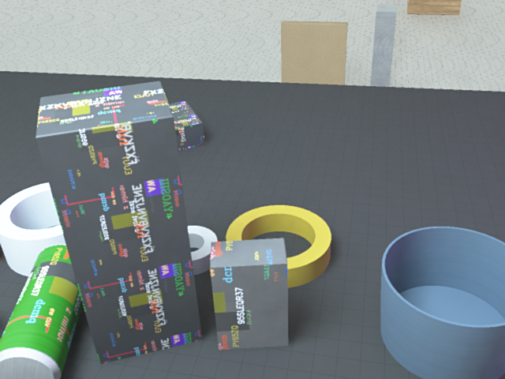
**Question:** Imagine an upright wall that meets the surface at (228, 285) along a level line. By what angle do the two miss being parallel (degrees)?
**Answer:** 0 degrees

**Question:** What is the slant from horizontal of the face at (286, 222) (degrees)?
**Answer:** 90 degrees

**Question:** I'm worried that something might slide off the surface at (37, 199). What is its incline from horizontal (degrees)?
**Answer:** 90 degrees

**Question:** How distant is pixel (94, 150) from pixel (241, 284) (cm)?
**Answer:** 15.5 centimeters

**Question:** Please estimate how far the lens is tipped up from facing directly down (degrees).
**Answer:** 57 degrees

